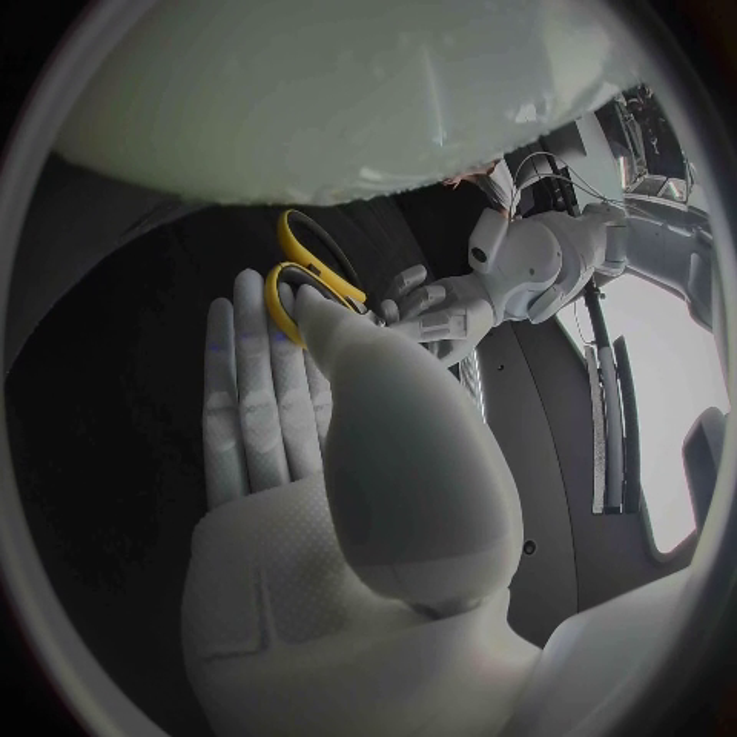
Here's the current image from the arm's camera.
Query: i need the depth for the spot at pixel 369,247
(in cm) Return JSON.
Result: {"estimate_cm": 123.7}
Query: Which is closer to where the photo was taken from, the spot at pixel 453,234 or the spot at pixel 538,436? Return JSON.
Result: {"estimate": "spot at pixel 538,436"}
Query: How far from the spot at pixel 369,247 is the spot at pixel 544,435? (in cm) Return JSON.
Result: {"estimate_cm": 160.5}
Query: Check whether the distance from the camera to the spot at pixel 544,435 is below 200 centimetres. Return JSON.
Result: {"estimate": true}
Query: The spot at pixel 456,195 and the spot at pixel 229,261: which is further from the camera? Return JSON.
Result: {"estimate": "spot at pixel 456,195"}
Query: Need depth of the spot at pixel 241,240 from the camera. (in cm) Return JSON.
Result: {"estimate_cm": 54.7}
